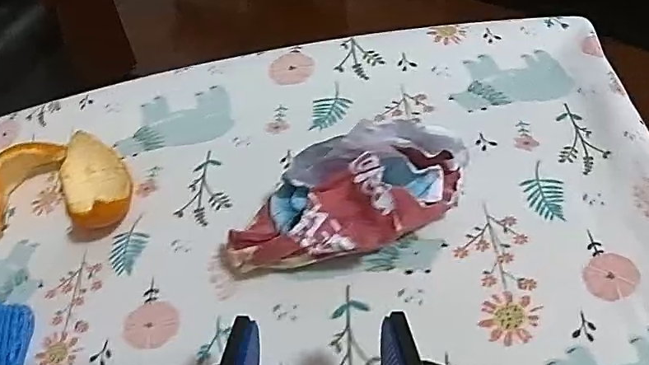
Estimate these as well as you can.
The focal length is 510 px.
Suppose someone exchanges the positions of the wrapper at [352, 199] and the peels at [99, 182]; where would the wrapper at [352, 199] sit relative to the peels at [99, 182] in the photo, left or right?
left
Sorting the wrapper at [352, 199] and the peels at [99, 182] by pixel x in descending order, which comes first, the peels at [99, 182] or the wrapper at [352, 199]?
the wrapper
